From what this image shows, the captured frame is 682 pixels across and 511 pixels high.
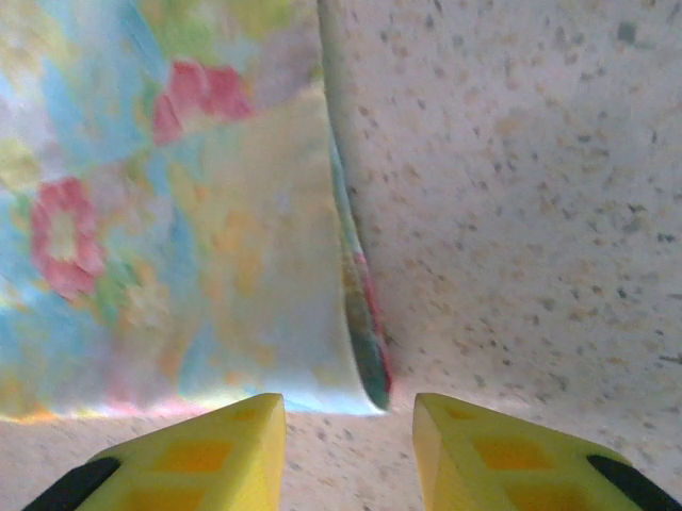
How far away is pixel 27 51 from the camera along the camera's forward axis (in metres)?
0.158

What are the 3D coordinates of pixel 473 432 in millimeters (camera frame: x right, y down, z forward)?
(23, 30, 71)

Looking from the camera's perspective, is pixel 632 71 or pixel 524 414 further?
pixel 524 414

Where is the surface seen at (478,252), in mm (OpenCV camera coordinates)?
(33, -2, 101)

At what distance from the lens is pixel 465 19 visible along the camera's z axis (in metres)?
0.092

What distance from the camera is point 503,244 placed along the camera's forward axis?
0.098 m

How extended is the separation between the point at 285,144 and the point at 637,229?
0.290 feet

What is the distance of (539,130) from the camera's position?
9.0 centimetres

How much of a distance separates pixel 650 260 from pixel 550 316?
0.023 m

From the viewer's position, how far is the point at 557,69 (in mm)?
87

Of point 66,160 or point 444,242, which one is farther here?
point 66,160

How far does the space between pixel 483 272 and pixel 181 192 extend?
0.324ft

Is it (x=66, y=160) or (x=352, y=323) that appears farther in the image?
(x=66, y=160)

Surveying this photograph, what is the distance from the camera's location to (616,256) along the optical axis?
0.089 metres

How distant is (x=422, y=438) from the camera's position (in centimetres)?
8.7

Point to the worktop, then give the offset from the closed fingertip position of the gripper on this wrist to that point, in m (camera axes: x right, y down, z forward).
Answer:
(533, 192), offset (0.041, -0.050, 0.000)

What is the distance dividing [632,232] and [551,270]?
0.018 metres

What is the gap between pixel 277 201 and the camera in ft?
0.404
